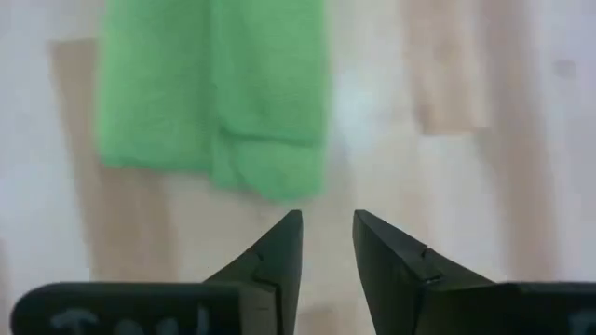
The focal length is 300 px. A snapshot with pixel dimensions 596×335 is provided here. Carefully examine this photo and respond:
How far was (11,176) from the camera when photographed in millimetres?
142

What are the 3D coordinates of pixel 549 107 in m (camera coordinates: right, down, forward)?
(0.149, -0.036, 0.178)

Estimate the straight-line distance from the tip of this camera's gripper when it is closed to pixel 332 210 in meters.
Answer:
0.055

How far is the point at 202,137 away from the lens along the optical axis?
0.152 metres

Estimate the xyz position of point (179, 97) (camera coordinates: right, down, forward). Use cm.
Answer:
(-6.0, -3.5, 15.0)

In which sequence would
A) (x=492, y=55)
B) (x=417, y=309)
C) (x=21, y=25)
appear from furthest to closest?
(x=492, y=55) → (x=21, y=25) → (x=417, y=309)

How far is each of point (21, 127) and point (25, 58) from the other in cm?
3.3

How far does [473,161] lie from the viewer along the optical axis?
0.567ft

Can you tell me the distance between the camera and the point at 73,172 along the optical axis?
0.480 ft

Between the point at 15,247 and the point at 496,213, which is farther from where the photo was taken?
the point at 496,213

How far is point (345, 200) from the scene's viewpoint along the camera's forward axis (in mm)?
164

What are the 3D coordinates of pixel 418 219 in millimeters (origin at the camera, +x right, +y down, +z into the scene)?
(66, 28, 169)

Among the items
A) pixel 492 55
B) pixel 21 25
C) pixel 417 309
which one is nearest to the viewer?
pixel 417 309

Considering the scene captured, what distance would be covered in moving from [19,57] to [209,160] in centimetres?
10.1

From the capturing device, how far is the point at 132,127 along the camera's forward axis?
0.147m

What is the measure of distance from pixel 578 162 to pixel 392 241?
0.179 m

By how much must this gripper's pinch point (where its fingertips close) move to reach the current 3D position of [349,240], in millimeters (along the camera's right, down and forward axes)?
(16, 21, 56)

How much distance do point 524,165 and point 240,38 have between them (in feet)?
0.577

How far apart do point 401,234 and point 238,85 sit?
4.23 inches

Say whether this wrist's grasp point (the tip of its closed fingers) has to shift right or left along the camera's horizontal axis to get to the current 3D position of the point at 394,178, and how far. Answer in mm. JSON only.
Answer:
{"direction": "right", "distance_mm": 41}

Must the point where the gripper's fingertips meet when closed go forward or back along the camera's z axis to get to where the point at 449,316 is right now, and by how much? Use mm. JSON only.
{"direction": "back", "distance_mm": 59}

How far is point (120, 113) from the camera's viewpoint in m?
0.146

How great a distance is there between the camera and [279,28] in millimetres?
152

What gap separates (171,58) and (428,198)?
0.155 metres

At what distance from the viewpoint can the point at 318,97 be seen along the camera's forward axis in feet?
0.512

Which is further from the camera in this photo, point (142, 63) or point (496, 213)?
point (496, 213)
